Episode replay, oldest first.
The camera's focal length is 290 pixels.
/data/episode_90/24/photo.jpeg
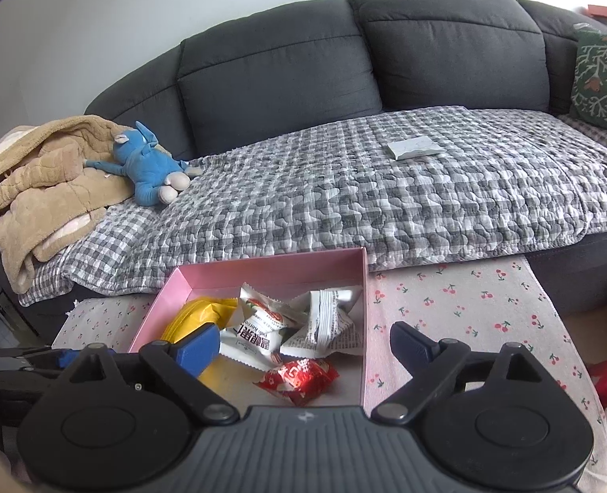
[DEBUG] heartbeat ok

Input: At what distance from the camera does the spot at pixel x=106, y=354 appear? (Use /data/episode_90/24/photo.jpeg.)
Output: Roughly 7.3 cm.
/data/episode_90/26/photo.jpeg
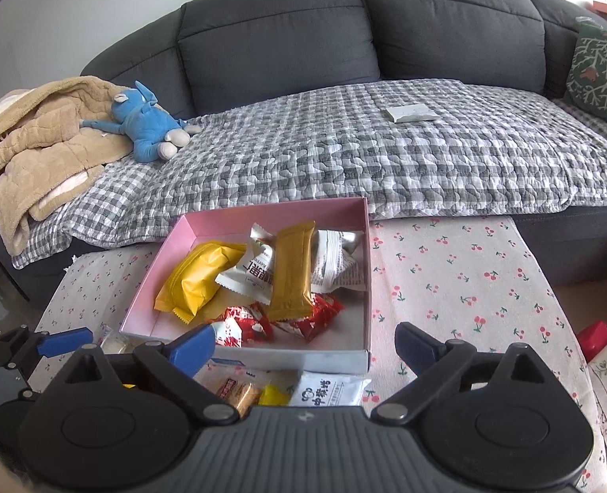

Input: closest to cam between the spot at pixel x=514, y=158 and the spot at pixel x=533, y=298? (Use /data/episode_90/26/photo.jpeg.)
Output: The spot at pixel x=533, y=298.
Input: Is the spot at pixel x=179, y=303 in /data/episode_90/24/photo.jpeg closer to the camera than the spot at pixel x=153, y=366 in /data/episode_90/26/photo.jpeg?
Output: No.
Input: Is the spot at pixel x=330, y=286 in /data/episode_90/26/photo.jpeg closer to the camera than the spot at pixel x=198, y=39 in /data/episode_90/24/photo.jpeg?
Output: Yes.
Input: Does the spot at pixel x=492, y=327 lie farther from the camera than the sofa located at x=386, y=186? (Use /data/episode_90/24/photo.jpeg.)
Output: No.
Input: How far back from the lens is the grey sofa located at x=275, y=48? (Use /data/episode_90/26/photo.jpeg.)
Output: Roughly 67.7 cm.
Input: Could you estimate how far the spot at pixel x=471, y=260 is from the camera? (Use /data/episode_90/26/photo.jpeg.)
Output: Roughly 29.5 cm.
